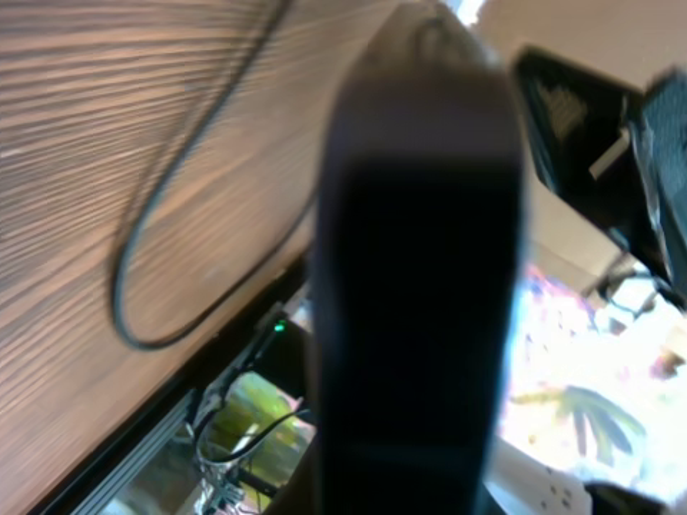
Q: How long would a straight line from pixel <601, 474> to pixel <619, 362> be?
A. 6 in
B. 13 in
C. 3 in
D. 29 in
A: B
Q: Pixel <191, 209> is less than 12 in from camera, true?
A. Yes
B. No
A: A
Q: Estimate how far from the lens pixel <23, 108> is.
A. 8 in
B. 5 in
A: B
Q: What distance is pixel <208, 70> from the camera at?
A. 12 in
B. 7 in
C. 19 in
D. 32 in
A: B
